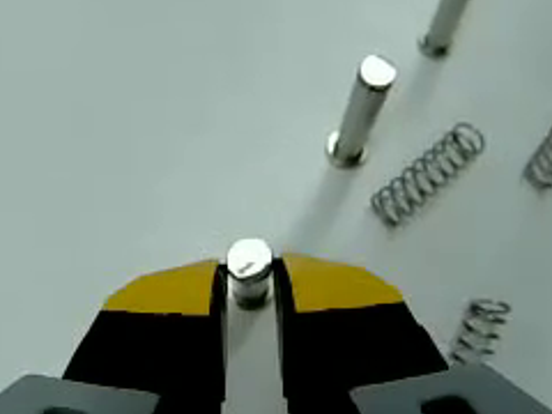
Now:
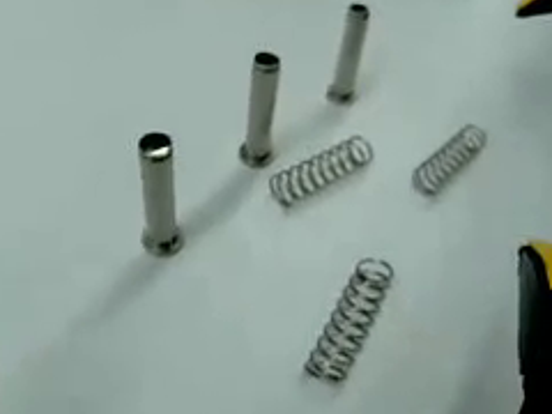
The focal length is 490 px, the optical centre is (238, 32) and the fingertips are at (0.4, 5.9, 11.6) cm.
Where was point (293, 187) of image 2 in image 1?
[398, 202]
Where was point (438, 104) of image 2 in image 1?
[541, 59]
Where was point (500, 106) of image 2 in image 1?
out of view
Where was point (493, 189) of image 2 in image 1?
out of view
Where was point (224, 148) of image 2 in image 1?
[302, 141]
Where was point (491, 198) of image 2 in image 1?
out of view
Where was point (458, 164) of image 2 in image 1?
out of view
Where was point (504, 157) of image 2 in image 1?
out of view
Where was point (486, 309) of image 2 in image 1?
out of view
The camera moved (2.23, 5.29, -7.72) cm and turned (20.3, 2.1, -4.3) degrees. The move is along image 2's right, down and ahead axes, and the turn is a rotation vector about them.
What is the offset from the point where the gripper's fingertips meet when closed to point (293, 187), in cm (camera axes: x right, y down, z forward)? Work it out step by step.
Same point in image 1: (398, 202)
Lens distortion: large, but it has little effect on this depth
Without the rotation = (398, 202) rotated by (-20.3, -2.1, 4.3) degrees = (389, 446)
Disparity in y = 446 - 187 = 259 px
Pixels from centre = 446 - 32 = 414 px
Depth = (focal length * move down - pixels from centre * move ahead) / disparity = (490 * 5.29 - 414 * (-7.72)) / 259 = (2592.1 - (-3196.08)) / 259 = 5788.18 / 259 = 22.3 cm
Right of the camera ≈ 2.6 cm
Down from the camera ≈ 7.4 cm
Offset = (right, down, depth) - fingertips = (2.6, 7.4, 22.3) - (0.4, 5.9, 11.6) = (2.2, 1.5, 10.7) cm
Between the fingers? no
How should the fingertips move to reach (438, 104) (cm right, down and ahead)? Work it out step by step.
Same point in image 1: (541, 59)
Lens distortion: large, but it has little effect on this depth
Without the rotation = (541, 59) rotated by (-20.3, -2.1, 4.3) degrees = (534, 266)
Disparity in y = 266 - 104 = 162 px
Pixels from centre = 266 - 32 = 234 px
Depth = (focal length * move down - pixels from centre * move ahead) / disparity = (490 * 5.29 - 234 * (-7.72)) / 162 = (2592.1 - (-1806.48)) / 162 = 4398.58 / 162 = 27.2 cm
Right of the camera ≈ 11.8 cm
Down from the camera ≈ 4.3 cm
Offset = (right, down, depth) - fingertips = (11.8, 4.3, 27.2) - (0.4, 5.9, 11.6) = (11.4, -1.6, 15.6) cm
Between the fingers? no
